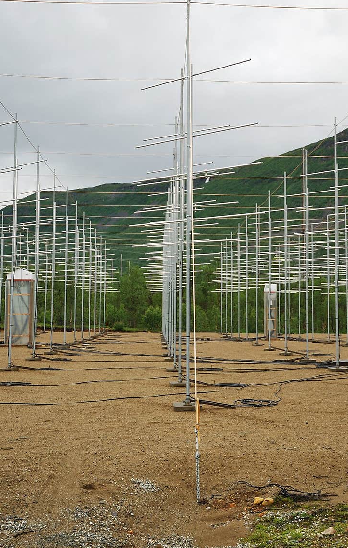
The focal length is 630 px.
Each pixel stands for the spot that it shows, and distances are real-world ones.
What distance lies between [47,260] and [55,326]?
71.0 ft

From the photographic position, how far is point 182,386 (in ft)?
47.1

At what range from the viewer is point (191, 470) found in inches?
280

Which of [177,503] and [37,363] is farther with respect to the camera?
[37,363]

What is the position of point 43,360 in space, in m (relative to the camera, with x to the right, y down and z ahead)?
(-4.32, 2.86, 21.03)

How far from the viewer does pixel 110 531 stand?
5357 millimetres

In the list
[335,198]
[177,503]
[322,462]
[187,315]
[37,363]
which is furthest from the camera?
[37,363]

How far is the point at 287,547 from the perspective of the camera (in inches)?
195

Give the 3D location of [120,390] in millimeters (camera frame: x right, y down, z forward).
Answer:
(-1156, 2519, 13796)

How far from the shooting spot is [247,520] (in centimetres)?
573

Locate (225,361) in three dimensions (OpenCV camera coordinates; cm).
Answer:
(170, 287, 2088)

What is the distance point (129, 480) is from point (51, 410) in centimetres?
464

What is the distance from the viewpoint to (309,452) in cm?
779

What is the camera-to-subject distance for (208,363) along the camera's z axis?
66.5 feet

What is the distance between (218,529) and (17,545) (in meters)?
1.72

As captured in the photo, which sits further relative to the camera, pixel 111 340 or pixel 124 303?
pixel 124 303

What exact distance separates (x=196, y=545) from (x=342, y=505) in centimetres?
156

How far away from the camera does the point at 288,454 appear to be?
7691 mm

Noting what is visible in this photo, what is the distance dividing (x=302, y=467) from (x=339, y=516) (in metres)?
1.49

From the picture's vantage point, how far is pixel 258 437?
8.70m

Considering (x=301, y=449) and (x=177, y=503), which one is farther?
(x=301, y=449)

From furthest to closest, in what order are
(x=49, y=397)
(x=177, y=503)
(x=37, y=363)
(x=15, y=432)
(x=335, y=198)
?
(x=37, y=363)
(x=335, y=198)
(x=49, y=397)
(x=15, y=432)
(x=177, y=503)

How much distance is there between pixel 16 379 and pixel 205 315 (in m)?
42.6
